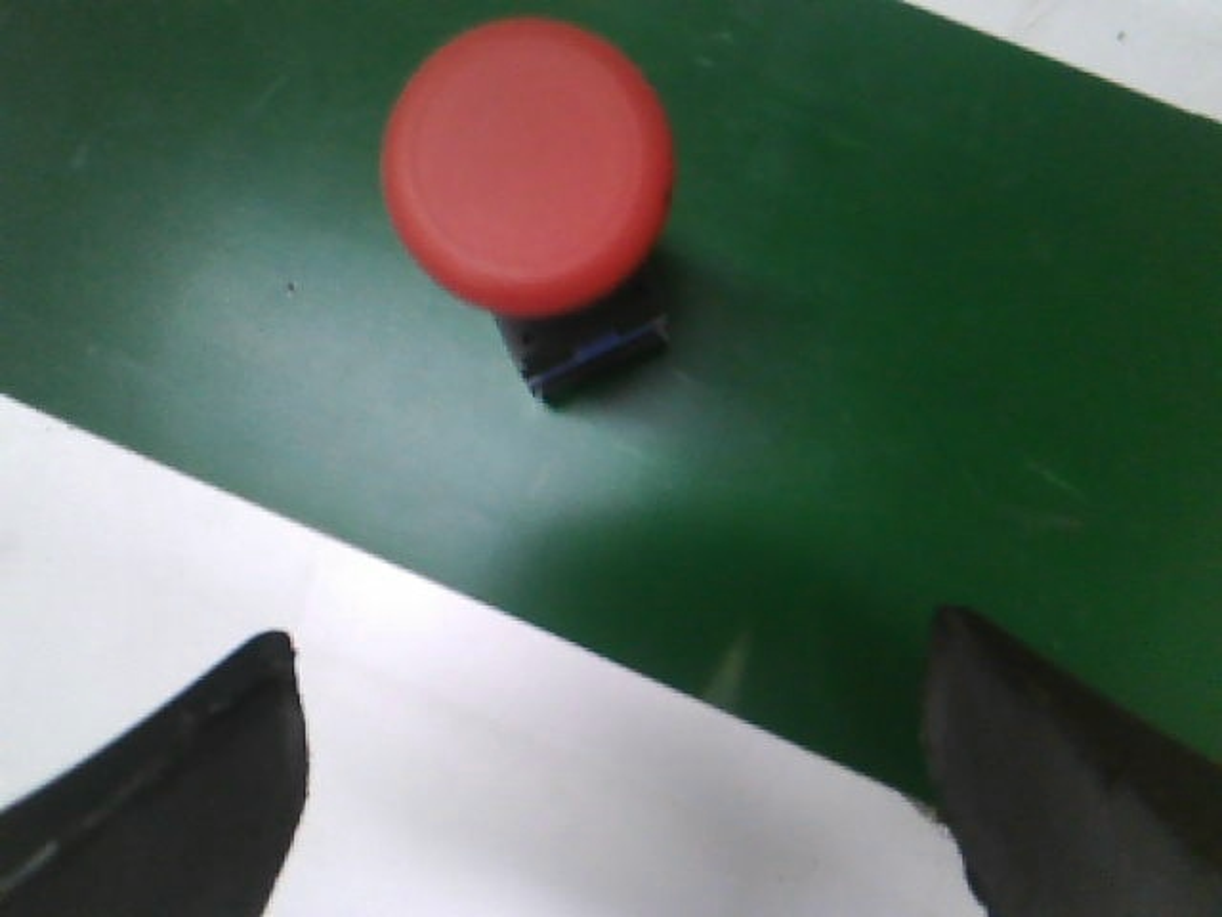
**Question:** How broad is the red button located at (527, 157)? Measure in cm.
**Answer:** 3.4 cm

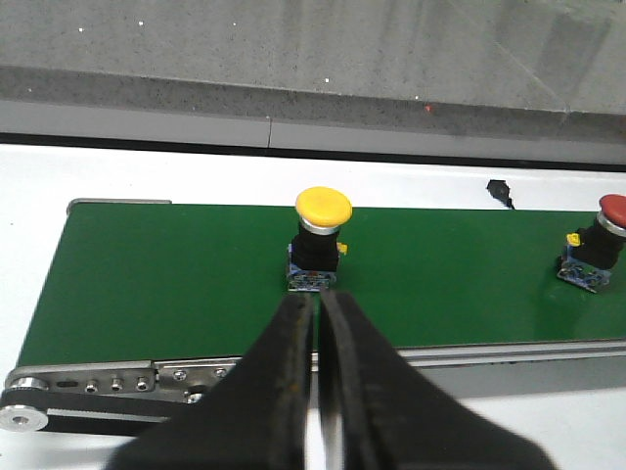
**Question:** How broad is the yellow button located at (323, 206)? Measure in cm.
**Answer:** 3.7 cm

